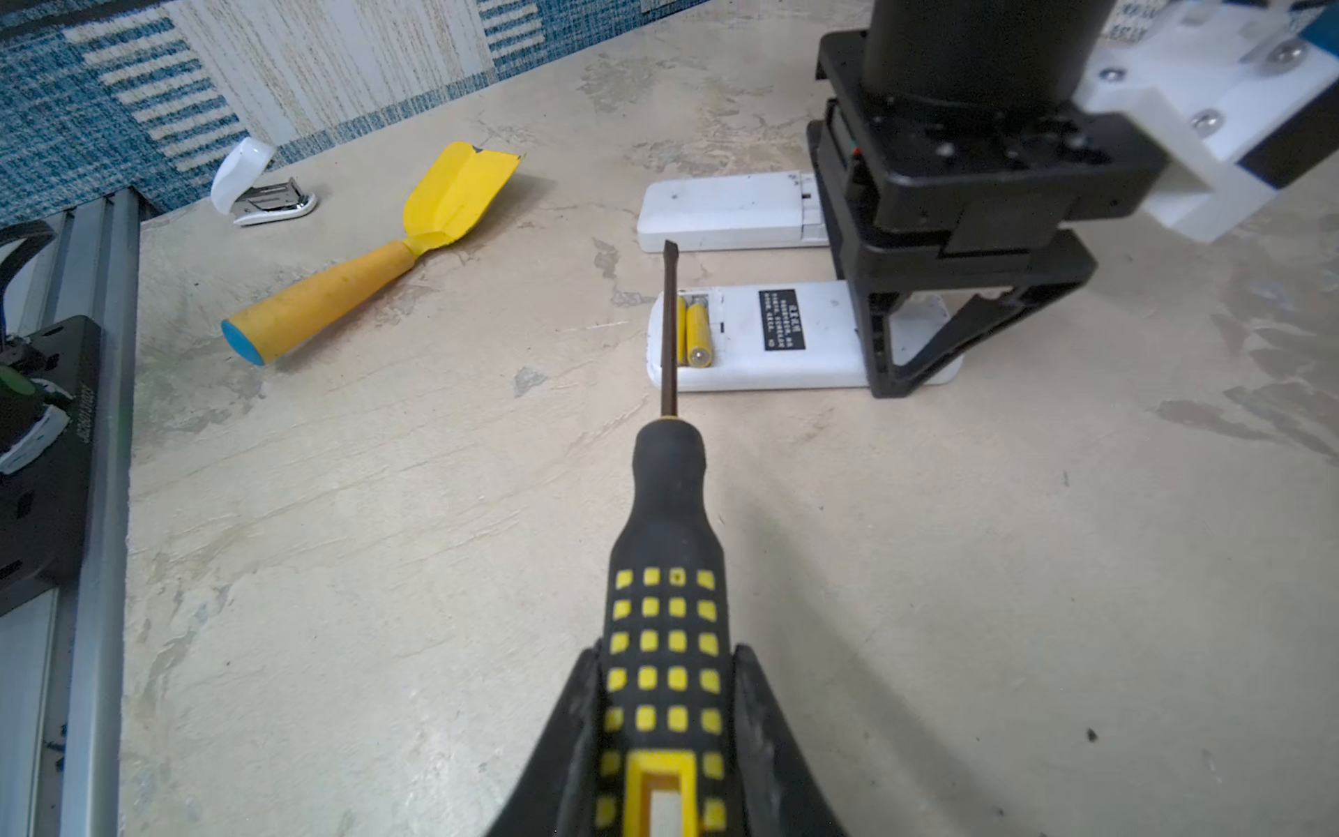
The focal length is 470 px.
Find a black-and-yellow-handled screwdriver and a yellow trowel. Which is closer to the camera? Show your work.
Black-and-yellow-handled screwdriver: at (667, 719), depth ≈ 6.9 cm
Yellow trowel: at (448, 201), depth ≈ 32.4 cm
Depths: 6.9 < 32.4
Closer to the camera: black-and-yellow-handled screwdriver
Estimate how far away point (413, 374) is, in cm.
24.4
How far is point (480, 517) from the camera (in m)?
0.192
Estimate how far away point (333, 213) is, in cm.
35.8
